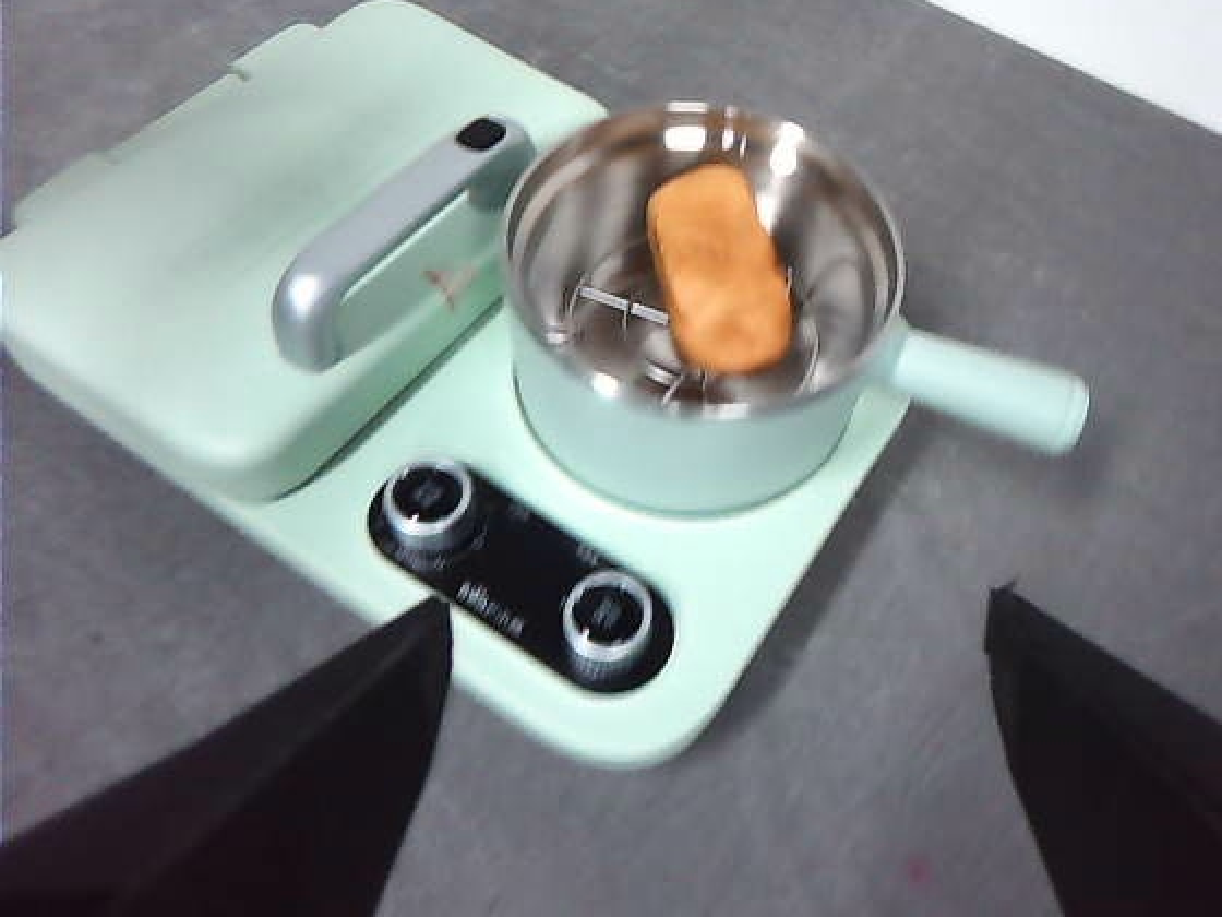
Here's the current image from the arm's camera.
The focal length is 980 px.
Query: Set the gripper width for the orange-brown potato: how wide is it? Give it in inches.
Result: 1.8 inches
Query: Find the depth of the mint-green steamer pot. Give it in inches.
Result: It's 14.1 inches away.
Query: The orange-brown potato — how long is it? Give it in inches.
Result: I'd put the orange-brown potato at 3.4 inches.
Query: How much distance separates the camera from the orange-brown potato? Give it in inches.
Result: Approximately 14.7 inches.
